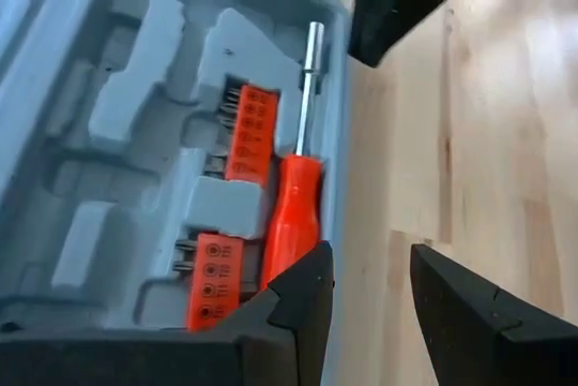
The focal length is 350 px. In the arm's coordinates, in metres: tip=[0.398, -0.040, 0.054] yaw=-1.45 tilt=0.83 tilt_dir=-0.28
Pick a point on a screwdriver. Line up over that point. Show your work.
Screwdriver: pixel (294, 225)
Spot straight below the gripper: (310, 284)
Gap right in the image: about -0.015 m
Gap up in the image: about 0.020 m
Image right, in the arm's axes = (cos(yaw), sin(yaw)) = (cos(-1.45), sin(-1.45)) = (0.121, -0.993)
Image up, in the arm's axes = (-sin(yaw), cos(yaw)) = (0.993, 0.121)
Move = gap right * image right + gap up * image up = -0.015 * (0.121, -0.993) + 0.020 * (0.993, 0.121) = (0.018, 0.017) m
Goal = tip + move = (0.398, -0.040) + (0.018, 0.017) = (0.416, -0.023) m
Length of the move = sqrt(0.018^2 + 0.017^2) = 0.025 m
Lined up before the move (within 0.02 m)? 0.025 >= 0.02, so no
